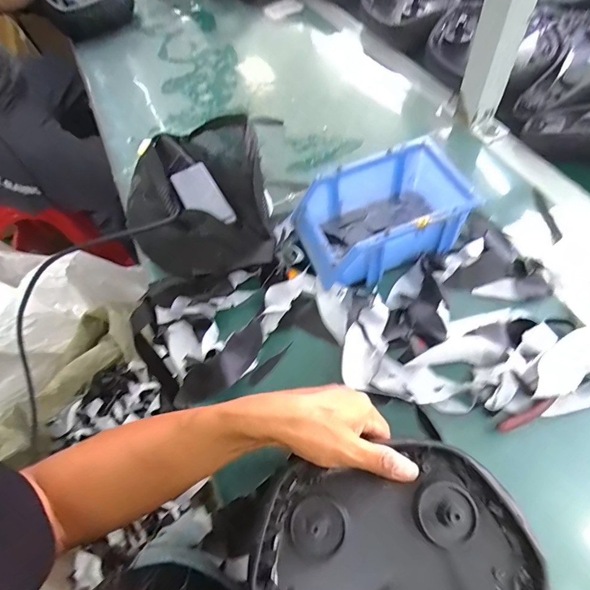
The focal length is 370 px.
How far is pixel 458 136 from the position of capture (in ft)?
1.883

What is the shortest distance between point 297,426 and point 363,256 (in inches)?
7.70

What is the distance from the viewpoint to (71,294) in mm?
901

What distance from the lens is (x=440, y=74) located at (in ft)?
2.093

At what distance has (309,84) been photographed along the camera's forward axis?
2.372ft

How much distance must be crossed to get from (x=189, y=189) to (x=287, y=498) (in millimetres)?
385

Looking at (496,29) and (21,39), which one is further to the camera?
(21,39)

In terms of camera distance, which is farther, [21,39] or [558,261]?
[21,39]

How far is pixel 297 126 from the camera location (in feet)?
2.133

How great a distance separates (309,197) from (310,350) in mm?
178

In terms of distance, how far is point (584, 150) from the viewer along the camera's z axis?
0.475 meters

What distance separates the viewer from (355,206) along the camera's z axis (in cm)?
48.0

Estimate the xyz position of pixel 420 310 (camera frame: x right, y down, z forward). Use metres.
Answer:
(0.133, 0.018, 0.386)

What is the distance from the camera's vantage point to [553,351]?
1.131 ft

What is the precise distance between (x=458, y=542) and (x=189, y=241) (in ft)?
1.272

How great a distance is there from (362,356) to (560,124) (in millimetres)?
419

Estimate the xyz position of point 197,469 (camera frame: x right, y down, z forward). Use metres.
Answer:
(-0.075, 0.136, 0.277)

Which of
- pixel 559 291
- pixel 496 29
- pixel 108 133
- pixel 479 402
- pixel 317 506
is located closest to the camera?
pixel 317 506

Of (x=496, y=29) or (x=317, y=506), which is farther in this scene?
(x=496, y=29)

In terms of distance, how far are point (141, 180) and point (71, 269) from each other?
0.440 m

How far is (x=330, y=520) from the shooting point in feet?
0.862

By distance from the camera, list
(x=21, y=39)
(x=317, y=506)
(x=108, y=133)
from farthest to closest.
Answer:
(x=21, y=39)
(x=108, y=133)
(x=317, y=506)

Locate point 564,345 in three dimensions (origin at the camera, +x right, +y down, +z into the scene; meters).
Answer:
(0.256, 0.049, 0.344)
